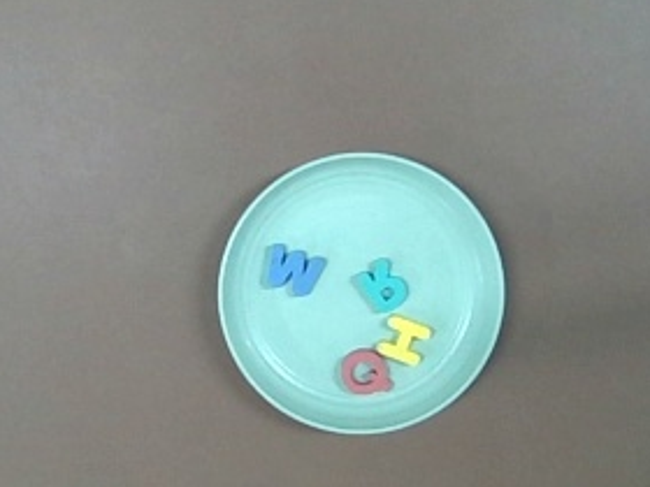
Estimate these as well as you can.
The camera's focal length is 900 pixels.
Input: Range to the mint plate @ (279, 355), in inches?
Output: About 25.9 in from the camera.
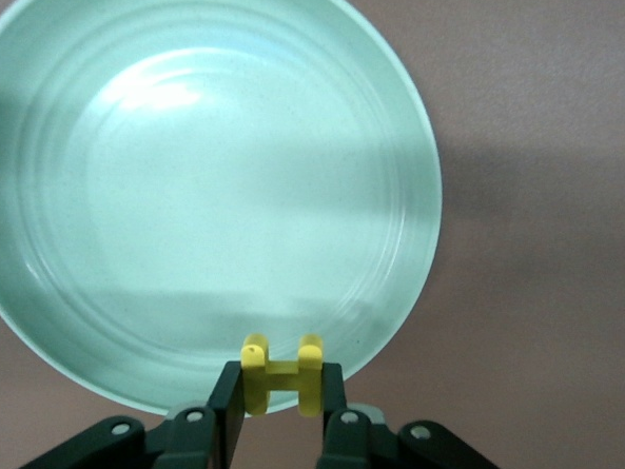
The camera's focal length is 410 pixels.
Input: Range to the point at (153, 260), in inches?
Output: About 7.7 in from the camera.
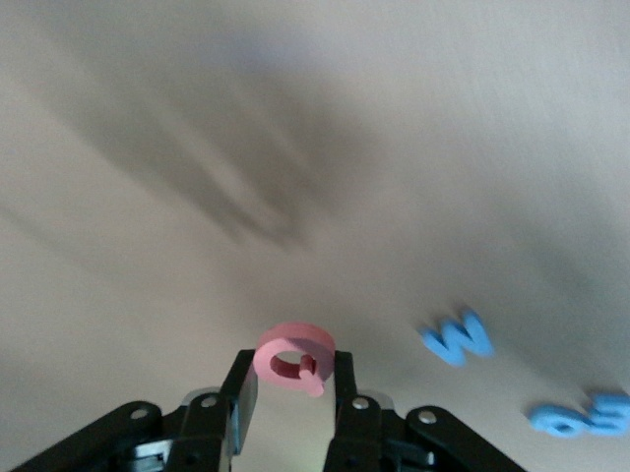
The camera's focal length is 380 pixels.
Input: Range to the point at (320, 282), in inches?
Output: About 9.5 in from the camera.
